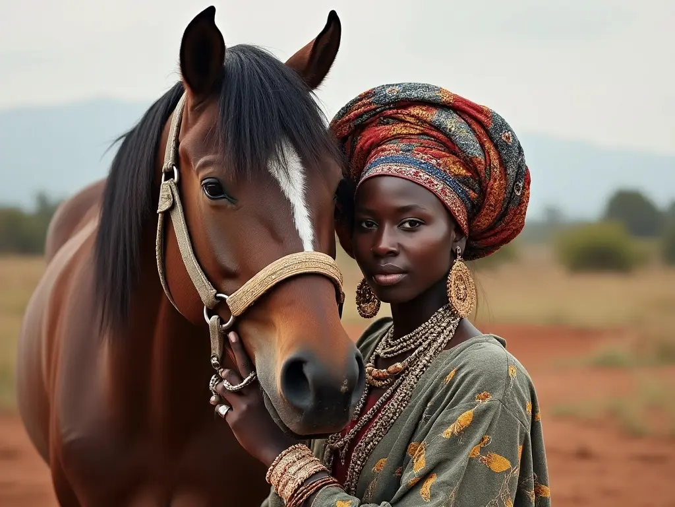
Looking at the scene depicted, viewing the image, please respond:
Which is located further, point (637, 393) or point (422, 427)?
point (637, 393)

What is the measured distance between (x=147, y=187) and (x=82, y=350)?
2.17ft

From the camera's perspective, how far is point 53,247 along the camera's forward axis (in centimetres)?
391

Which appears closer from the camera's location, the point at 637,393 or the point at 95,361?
the point at 95,361

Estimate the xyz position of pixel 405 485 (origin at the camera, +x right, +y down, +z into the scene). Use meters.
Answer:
(0.14, 0.47, 1.42)

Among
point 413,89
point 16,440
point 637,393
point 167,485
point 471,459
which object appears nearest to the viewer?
point 471,459

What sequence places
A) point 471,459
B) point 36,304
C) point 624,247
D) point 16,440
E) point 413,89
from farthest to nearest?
point 624,247 > point 16,440 > point 36,304 > point 413,89 > point 471,459

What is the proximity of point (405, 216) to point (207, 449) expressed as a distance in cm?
102

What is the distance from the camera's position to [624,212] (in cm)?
2305

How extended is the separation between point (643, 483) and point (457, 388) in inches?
219

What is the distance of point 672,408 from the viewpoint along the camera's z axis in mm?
8727

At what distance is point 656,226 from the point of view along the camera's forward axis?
22062mm

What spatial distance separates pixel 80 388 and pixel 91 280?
0.35m

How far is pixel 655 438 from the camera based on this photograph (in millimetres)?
7750

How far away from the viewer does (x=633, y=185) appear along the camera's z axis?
75.6 feet

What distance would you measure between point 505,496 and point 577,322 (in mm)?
13822

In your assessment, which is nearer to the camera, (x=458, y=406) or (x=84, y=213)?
(x=458, y=406)

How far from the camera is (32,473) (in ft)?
21.1

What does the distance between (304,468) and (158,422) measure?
74 centimetres

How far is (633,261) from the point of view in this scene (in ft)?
60.0

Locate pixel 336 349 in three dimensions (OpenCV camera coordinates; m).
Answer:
(0.00, 0.19, 1.36)

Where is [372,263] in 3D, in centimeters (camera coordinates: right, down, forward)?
(8, 2, 163)

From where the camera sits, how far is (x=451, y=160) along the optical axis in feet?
5.38
